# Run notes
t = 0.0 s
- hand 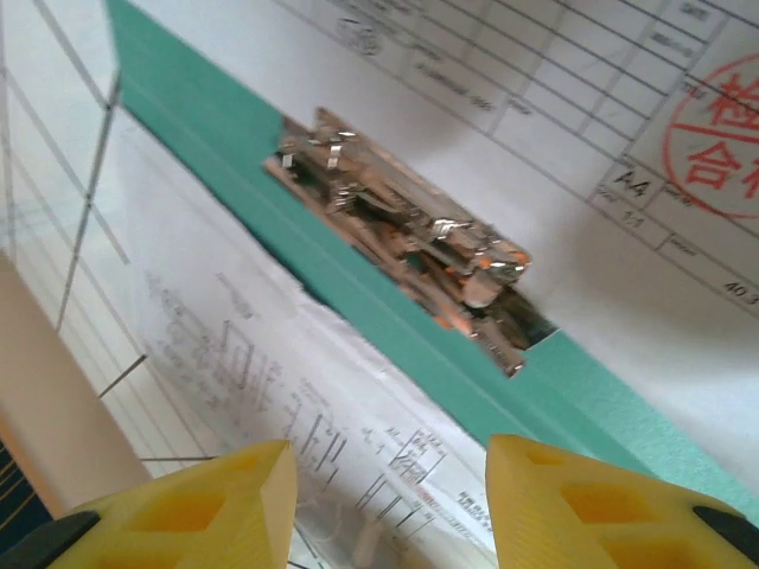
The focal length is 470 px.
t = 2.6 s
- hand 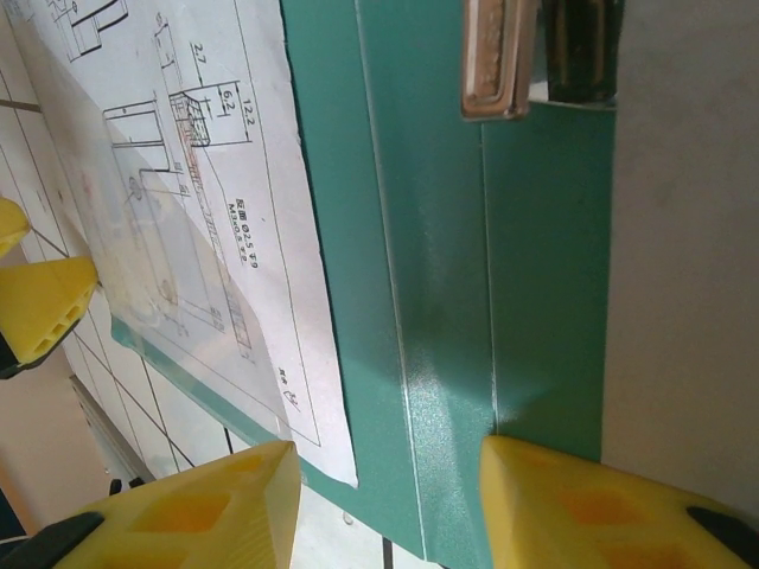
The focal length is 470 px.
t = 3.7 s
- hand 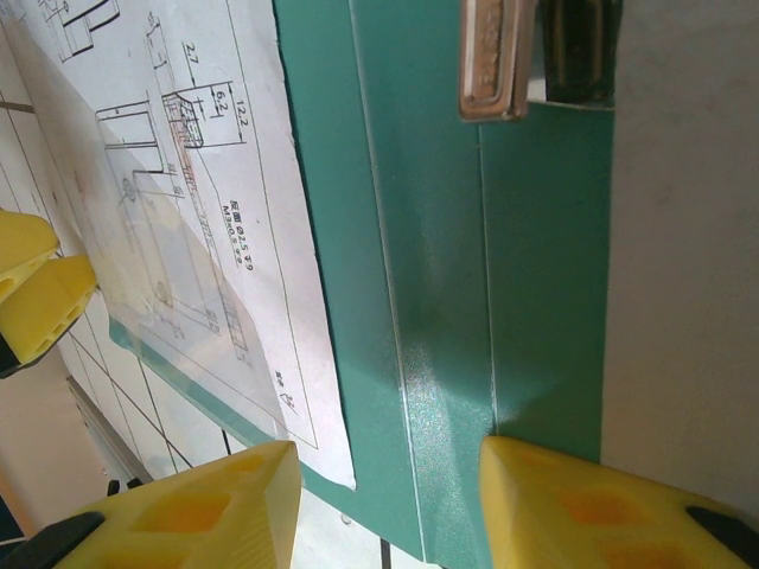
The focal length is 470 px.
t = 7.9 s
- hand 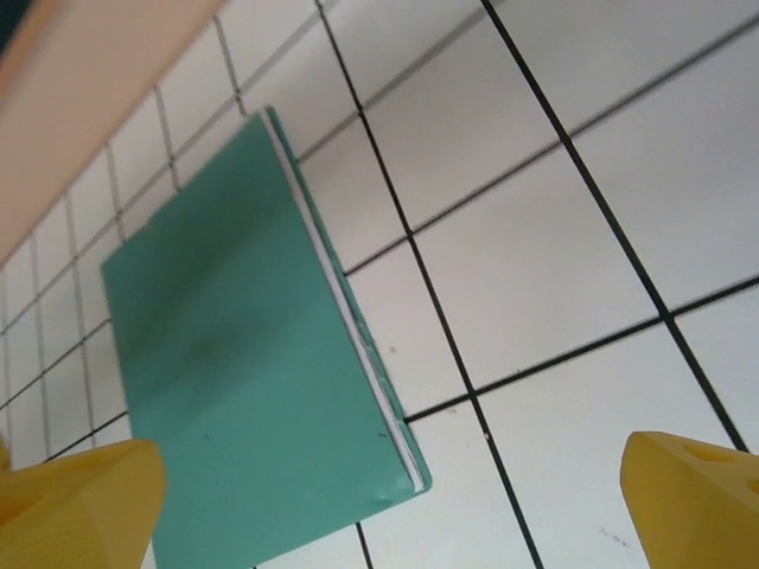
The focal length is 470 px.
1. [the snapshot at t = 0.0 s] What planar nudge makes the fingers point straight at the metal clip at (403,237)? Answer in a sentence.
It needs 0 inches right and 1 inch up.
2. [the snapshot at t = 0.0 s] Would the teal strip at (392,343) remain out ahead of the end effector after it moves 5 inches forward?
no
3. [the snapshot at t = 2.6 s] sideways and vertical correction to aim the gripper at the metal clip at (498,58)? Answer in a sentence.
Slide 0 inches right and 3 inches up.
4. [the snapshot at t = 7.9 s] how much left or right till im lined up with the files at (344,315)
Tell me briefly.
Around 1 inch left.
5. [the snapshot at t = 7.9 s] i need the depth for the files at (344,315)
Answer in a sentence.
The files at (344,315) sit about 12 inches away.
